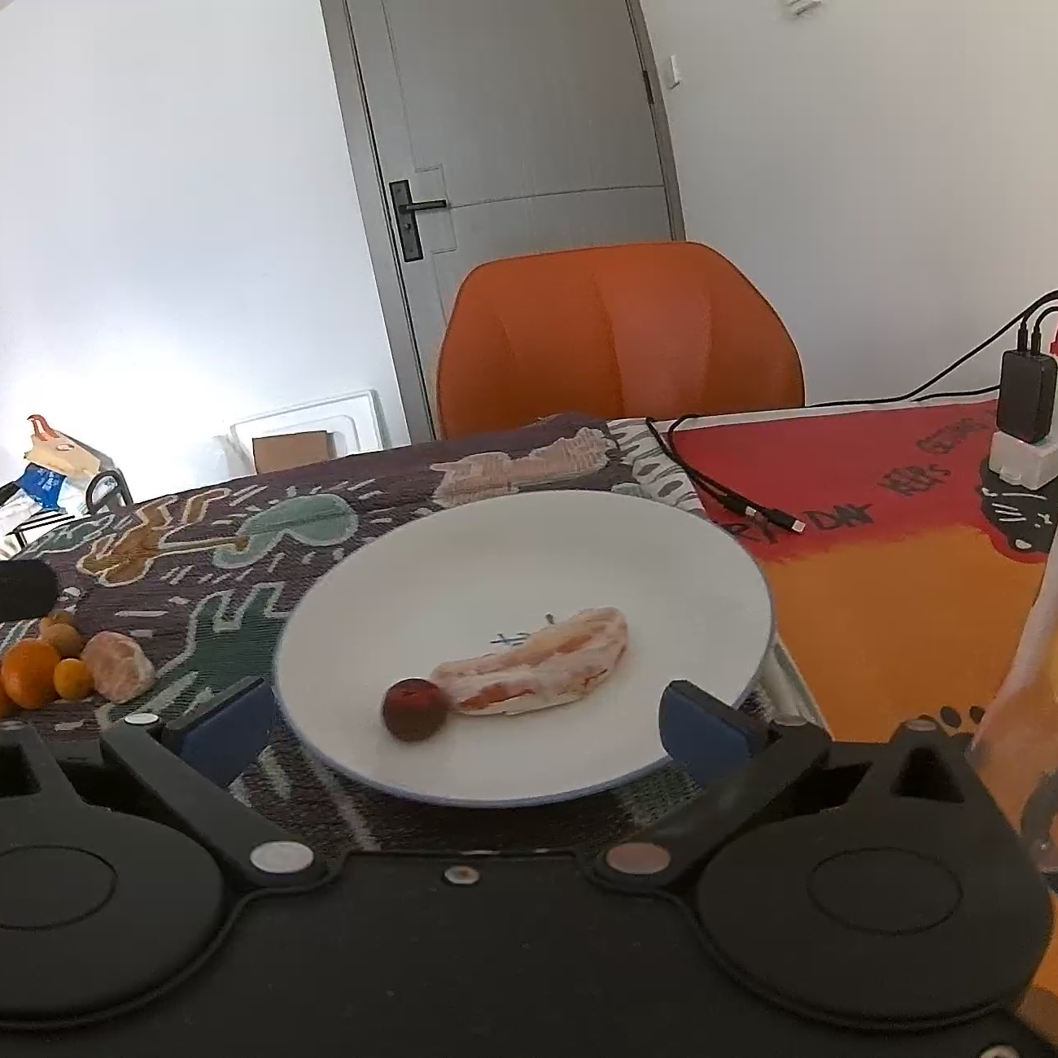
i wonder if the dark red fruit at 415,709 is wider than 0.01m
yes
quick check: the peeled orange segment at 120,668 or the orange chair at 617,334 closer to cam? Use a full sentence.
For the peeled orange segment at 120,668 versus the orange chair at 617,334, closer to the camera is the peeled orange segment.
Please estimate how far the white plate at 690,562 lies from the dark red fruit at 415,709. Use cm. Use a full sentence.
The white plate at 690,562 and the dark red fruit at 415,709 are 14.2cm apart.
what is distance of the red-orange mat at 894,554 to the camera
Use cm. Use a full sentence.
The red-orange mat at 894,554 has a depth from the camera of 29.6cm.
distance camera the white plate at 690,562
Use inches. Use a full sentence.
The distance from the camera to the white plate at 690,562 is 10.6in.
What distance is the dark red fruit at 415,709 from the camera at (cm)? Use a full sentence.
The distance between the lens and the dark red fruit at 415,709 is 22.9cm.
